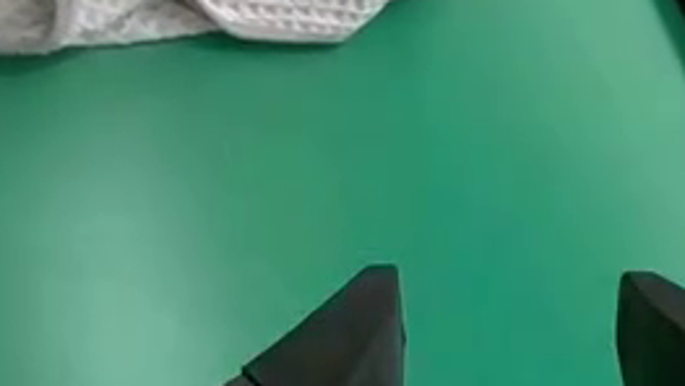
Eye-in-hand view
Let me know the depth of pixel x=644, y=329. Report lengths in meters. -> 0.093 m.
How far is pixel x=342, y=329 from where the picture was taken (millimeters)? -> 85 mm.
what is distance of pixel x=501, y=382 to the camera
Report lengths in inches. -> 13.6 in.
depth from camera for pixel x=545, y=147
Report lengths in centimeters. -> 39.9 cm.
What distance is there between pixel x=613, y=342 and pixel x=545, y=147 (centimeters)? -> 9.6 cm.
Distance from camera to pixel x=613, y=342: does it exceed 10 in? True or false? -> True.
